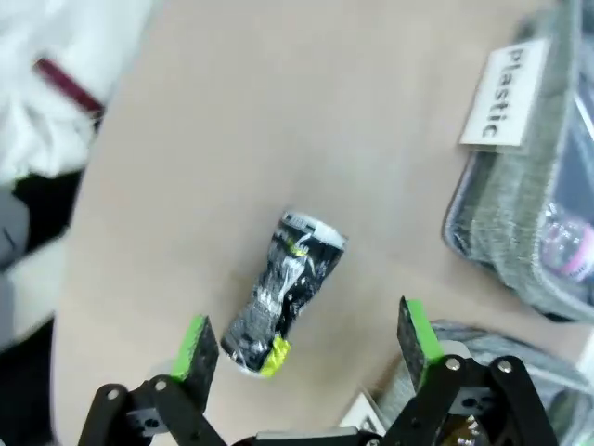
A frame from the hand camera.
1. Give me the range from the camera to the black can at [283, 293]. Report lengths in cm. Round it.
It's about 25 centimetres away.
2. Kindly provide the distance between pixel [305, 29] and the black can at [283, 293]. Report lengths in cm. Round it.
The distance is about 23 centimetres.
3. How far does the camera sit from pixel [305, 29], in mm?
274 millimetres, roughly.
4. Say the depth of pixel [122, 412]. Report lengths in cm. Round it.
The depth is 8 centimetres.
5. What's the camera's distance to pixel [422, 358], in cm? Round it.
Looks like 10 centimetres.
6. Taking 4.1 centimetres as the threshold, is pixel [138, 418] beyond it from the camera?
Yes
